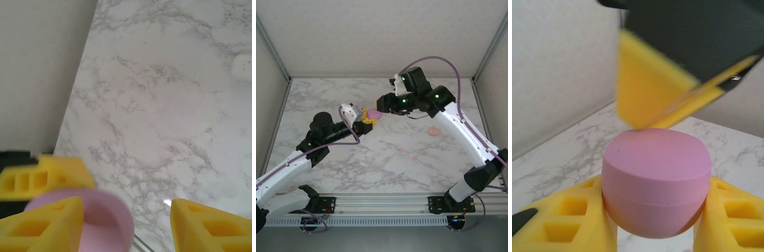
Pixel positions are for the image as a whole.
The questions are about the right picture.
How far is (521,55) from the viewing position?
1.740 ft

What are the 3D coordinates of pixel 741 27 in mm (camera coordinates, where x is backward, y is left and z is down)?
(-67, -35, -34)

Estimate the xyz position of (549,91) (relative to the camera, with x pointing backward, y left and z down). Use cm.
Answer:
(-62.9, 26.3, -10.3)

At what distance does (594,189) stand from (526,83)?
58.0 cm

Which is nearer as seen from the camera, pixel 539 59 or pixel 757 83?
pixel 539 59

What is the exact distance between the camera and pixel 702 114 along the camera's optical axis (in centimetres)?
78.1

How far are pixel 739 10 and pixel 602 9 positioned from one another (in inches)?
29.05

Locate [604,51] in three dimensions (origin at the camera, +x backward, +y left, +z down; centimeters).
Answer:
(-76.3, 12.4, -27.6)

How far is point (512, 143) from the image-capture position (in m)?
0.587

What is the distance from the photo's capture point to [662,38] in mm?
71

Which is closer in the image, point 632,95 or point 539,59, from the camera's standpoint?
point 632,95

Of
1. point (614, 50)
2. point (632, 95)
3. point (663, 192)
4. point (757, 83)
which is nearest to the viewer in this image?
point (663, 192)

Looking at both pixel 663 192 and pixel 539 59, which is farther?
pixel 539 59

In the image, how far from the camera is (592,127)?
0.694 meters

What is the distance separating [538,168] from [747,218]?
56.2 cm

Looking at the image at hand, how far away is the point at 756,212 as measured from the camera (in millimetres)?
58

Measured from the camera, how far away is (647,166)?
6.1 cm

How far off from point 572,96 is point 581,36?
195mm

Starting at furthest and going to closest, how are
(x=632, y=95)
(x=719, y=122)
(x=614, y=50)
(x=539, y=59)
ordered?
(x=614, y=50), (x=719, y=122), (x=539, y=59), (x=632, y=95)

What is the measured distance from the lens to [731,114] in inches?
28.05

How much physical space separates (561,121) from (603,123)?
5.43 inches

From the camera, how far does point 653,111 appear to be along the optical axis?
0.272ft

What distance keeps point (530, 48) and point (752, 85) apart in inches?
25.64
